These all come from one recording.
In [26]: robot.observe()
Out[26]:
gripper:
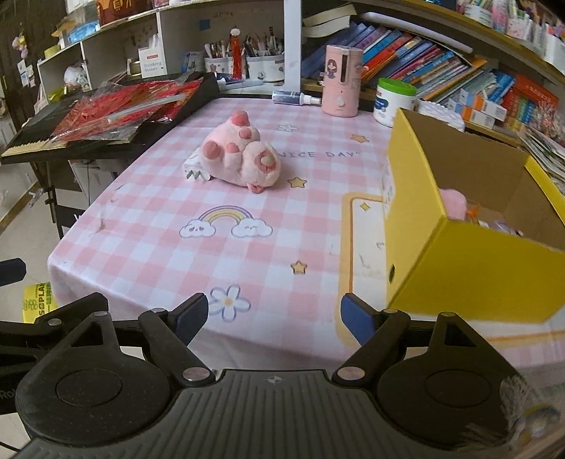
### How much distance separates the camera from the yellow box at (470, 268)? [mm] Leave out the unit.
160

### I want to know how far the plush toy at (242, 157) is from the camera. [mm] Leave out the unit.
314

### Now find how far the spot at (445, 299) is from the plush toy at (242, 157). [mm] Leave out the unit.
272

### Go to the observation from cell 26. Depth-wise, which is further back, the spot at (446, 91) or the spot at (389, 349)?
spot at (446, 91)

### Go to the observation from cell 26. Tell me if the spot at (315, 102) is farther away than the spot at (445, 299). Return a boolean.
True

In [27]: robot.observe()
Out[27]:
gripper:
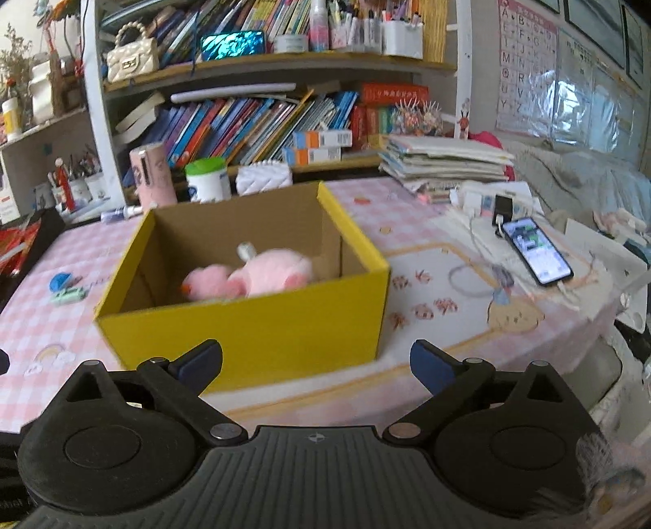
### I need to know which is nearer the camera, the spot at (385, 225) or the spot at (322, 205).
spot at (322, 205)

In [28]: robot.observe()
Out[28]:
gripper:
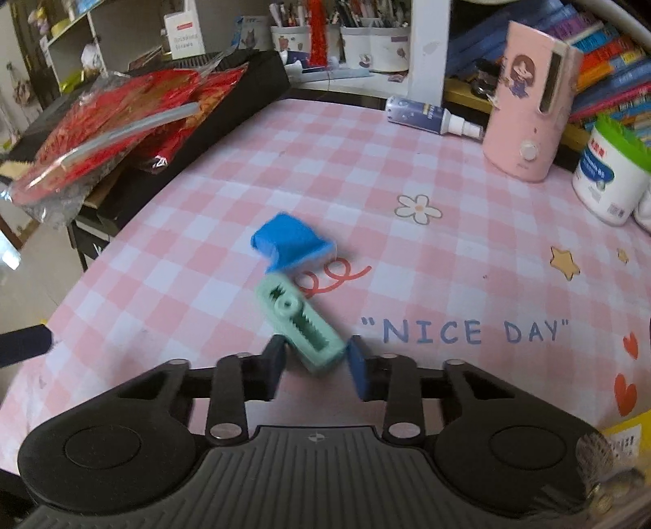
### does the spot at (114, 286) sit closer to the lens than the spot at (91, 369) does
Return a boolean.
False

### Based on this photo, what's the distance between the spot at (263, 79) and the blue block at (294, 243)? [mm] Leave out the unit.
308

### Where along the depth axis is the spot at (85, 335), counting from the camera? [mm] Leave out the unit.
185

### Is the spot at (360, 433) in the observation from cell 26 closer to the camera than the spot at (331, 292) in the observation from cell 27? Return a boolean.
True

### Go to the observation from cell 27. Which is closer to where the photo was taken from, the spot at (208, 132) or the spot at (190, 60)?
spot at (190, 60)

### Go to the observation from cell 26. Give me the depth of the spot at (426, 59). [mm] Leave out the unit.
501

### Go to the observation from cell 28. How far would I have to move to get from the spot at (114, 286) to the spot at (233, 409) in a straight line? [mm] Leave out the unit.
208

